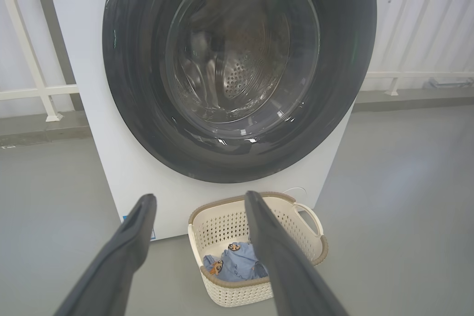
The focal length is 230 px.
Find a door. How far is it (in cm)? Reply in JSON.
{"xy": [129, 105], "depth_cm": 37.6}
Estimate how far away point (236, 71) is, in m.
0.465
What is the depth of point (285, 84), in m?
0.486
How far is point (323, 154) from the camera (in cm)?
58.7
